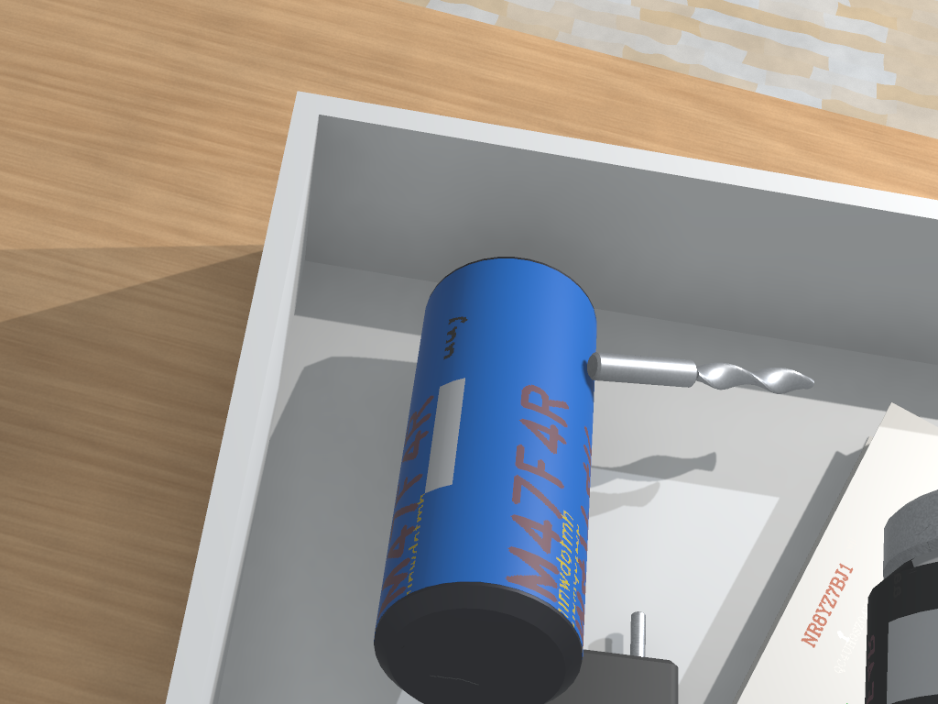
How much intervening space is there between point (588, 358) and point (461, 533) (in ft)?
0.30

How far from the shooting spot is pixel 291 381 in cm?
53.1

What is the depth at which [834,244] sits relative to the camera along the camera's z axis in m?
0.52

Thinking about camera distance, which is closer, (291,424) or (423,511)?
(423,511)

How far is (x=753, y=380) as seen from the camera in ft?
1.66

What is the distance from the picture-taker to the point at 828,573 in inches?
19.47

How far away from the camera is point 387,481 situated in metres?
0.52

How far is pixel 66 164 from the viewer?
1.868 ft

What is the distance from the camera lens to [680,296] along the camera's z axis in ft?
1.81

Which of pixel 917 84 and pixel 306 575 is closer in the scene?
pixel 306 575

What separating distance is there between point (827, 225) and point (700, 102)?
124 mm

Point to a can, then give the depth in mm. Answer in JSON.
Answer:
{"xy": [493, 491], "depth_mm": 435}

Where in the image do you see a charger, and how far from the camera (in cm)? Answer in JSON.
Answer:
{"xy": [624, 676], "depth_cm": 47.4}

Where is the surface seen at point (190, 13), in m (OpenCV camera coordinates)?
(-0.101, -0.123, 0.615)

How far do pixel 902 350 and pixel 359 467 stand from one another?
0.19 meters

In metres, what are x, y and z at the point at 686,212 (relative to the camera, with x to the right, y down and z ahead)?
(0.066, -0.043, 0.518)

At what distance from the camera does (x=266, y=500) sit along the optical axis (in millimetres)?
507

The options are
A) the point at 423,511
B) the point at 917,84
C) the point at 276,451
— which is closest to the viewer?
the point at 423,511

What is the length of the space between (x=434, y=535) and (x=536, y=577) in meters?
0.03
